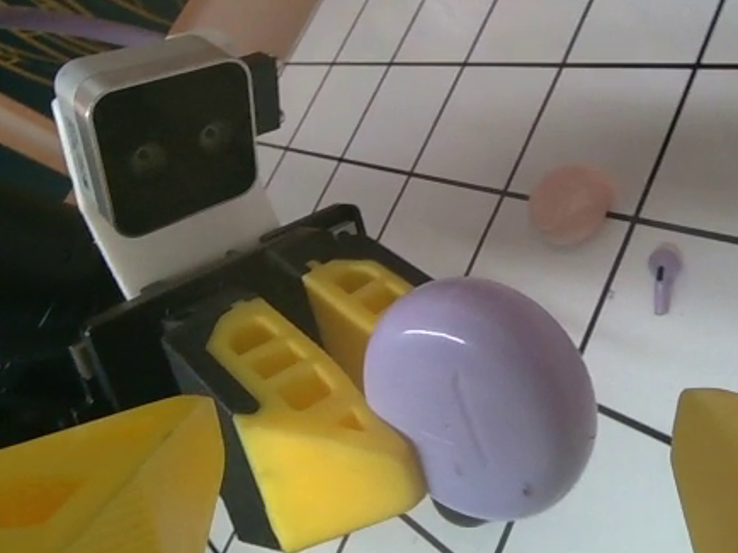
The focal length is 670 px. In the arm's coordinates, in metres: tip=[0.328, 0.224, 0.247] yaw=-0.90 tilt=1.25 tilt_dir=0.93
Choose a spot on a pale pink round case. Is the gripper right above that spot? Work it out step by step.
Pale pink round case: at (572, 201)
Going straight down, the gripper lands: right of the picture
Error right in the picture ≈ -0.069 m
Error up in the picture ≈ 0.203 m
Picture right, in the arm's axes = (cos(yaw), sin(yaw)) = (cos(-0.90), sin(-0.90)) = (0.622, -0.783)
Picture up, in the arm's axes = (-sin(yaw), cos(yaw)) = (0.783, 0.622)
Move = error right * picture right + error up * picture up = -0.069 * (0.622, -0.783) + 0.203 * (0.783, 0.622) = (0.116, 0.180) m
Goal = tip + move = (0.328, 0.224) + (0.116, 0.180) = (0.444, 0.404) m
Distance to move = sqrt(0.116^2 + 0.180^2) = 0.214 m
Lined up (within 0.02 m)? 0.214 >= 0.02, so no
